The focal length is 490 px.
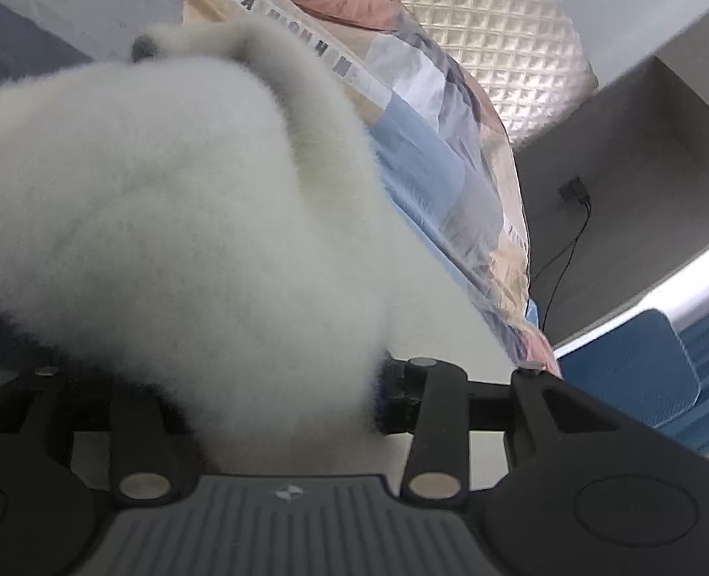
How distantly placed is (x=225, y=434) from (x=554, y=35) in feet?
4.115

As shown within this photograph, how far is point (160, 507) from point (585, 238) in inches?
65.46

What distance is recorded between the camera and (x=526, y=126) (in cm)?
123.5

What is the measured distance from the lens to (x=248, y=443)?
0.101 metres

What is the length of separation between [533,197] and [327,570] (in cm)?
161.8

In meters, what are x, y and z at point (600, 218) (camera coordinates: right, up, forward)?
(0.834, 0.207, 1.495)

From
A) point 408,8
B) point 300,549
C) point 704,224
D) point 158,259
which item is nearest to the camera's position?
point 300,549

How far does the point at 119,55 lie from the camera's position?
0.237 metres

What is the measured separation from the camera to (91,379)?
0.094 meters

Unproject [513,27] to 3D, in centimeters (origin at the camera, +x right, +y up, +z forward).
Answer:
(39.1, 58.9, 98.8)

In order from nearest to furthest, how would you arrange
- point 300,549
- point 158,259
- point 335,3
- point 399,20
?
point 300,549 → point 158,259 → point 335,3 → point 399,20

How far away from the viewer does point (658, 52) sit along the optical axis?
115.5 cm

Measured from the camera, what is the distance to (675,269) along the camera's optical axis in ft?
4.219

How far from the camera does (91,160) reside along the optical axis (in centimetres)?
8.4

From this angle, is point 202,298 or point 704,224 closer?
point 202,298

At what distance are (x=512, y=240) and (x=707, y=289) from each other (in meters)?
1.291

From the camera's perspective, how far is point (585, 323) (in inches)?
56.15

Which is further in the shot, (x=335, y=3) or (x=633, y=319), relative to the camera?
(x=633, y=319)

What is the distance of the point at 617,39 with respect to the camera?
1.176m

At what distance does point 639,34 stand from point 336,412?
62.67 inches

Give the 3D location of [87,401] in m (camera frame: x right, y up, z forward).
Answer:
(-0.053, -0.025, 0.087)

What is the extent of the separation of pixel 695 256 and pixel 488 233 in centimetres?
103.2

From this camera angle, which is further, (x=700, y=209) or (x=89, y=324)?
(x=700, y=209)
